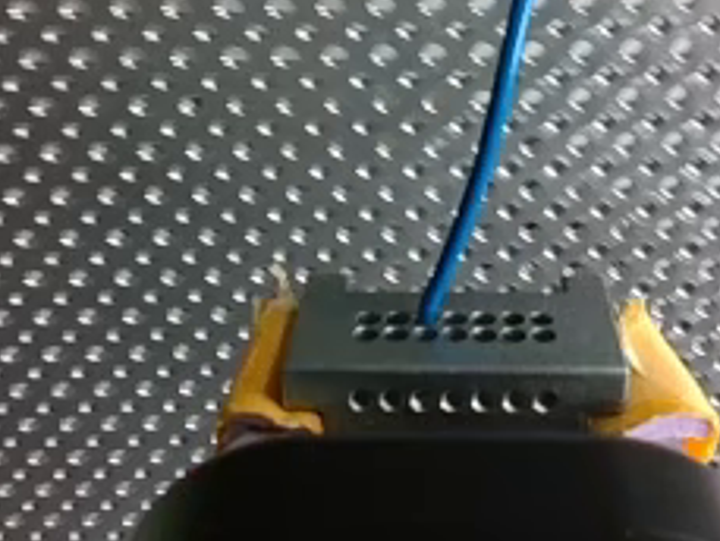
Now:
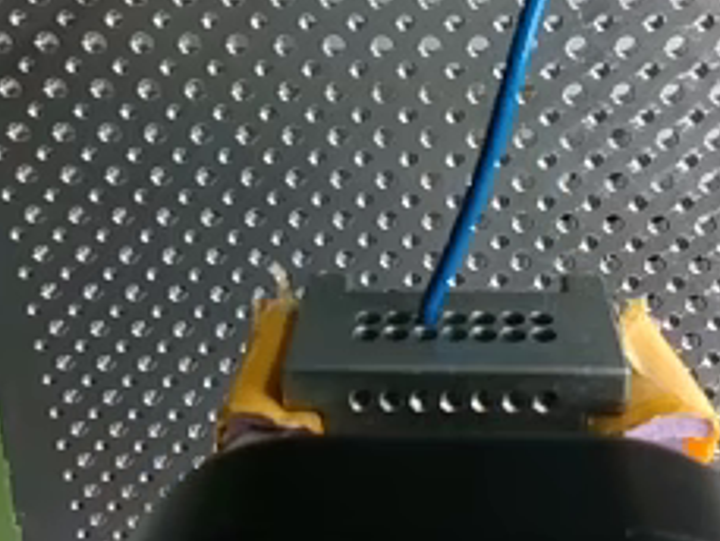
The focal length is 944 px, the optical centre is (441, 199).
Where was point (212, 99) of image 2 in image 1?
[66, 115]
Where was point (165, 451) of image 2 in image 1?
[47, 477]
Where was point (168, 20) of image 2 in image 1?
[14, 35]
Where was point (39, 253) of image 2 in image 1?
out of view
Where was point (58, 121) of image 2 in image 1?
out of view
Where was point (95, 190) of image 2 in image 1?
out of view
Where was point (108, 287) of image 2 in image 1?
out of view
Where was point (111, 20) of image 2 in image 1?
out of view
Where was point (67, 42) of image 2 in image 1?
out of view
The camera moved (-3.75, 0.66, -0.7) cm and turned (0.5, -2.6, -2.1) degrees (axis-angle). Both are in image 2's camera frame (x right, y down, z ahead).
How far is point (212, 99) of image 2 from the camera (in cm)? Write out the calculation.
Same point in image 1: (66, 115)
Lens distortion: small
Without the rotation = (66, 115) rotated by (-0.5, 2.6, 2.1) degrees = (118, 112)
Shift in x = 118 − 212 = -94 px
Pixels from centre = 118 − 441 = -323 px
Depth = (focal length × move right − pixels from centre × move ahead) ÷ shift = (944 × (-3.75) − (-323) × (-0.7)) ÷ (-94) = (-3540 − 226.1) ÷ (-94) = -3766.1 ÷ (-94) = 40.1 cm
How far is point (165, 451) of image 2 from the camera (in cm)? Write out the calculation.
Same point in image 1: (47, 477)
Lens distortion: small
Without the rotation = (47, 477) rotated by (-0.5, 2.6, 2.1) degrees = (86, 467)
Shift in x = 86 − 165 = -79 px
Pixels from centre = 86 − 441 = -355 px
Depth = (focal length × move right − pixels from centre × move ahead) ÷ shift = (944 × (-3.75) − (-355) × (-0.7)) ÷ (-79) = (-3540 − 248.5) ÷ (-79) = -3788.5 ÷ (-79) = 48.0 cm
